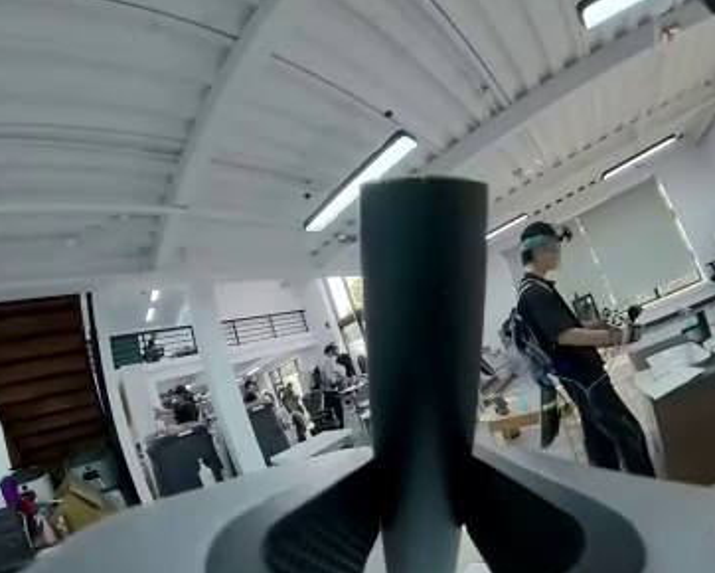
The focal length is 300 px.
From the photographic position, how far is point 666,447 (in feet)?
2.510

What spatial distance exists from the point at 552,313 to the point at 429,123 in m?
1.706

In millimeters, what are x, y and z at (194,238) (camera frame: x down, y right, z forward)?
(-451, -1507, 2650)

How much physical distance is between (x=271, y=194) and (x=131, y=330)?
702.4 centimetres

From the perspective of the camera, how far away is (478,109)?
2.065m

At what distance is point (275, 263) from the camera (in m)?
3.499

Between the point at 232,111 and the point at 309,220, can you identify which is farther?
the point at 309,220

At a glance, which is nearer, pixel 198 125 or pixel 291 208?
pixel 198 125

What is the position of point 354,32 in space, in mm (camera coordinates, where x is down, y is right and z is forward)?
(-1304, -61, 1295)

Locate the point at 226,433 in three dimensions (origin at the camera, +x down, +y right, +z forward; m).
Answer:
(1.254, -1.177, 2.380)

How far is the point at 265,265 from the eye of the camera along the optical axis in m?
3.398

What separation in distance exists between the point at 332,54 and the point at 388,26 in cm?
32.3

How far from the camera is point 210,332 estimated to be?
2.669 metres

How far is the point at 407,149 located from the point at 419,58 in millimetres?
577

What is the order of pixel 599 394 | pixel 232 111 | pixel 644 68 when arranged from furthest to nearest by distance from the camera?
pixel 644 68
pixel 232 111
pixel 599 394

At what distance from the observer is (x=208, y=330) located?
2668 millimetres

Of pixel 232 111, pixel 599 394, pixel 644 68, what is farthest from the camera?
pixel 644 68

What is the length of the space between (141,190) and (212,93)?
948 millimetres

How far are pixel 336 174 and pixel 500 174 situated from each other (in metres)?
2.108

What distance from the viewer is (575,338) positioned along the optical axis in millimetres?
1153

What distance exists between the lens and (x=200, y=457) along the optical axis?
2.263 metres

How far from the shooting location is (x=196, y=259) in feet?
9.300
